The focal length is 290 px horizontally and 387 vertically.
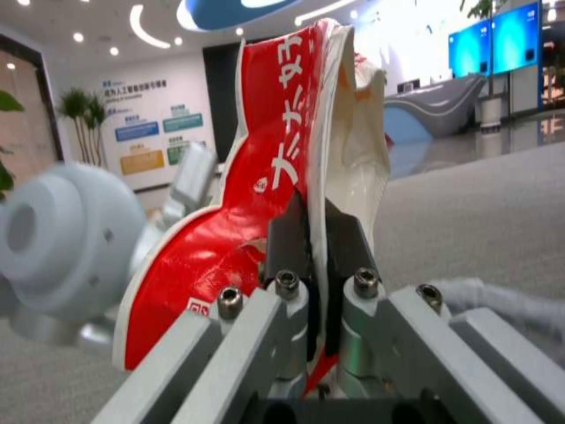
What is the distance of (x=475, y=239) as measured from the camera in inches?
52.12

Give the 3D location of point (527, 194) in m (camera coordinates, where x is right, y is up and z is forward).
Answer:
(1.545, 0.082, 1.784)

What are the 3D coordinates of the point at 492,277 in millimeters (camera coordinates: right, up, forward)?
(764, -180, 1026)

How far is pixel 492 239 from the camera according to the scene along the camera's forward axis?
4.239ft

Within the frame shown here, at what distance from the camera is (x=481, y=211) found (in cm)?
166.1

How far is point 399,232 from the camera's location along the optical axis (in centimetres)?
157.8

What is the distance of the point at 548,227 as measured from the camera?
130.0cm

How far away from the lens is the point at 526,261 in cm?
107.8

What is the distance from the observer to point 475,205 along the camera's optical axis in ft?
5.791

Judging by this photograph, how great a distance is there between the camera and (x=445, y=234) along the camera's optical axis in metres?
1.438

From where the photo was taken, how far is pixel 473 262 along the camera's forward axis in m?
1.146

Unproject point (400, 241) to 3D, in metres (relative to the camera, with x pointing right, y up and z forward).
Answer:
(0.605, -0.118, 1.464)
